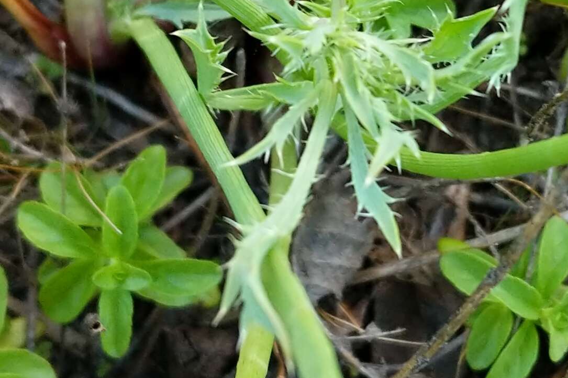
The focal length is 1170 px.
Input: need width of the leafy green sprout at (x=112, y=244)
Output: 4.3 cm.
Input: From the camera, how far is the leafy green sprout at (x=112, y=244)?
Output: 29.2 cm.
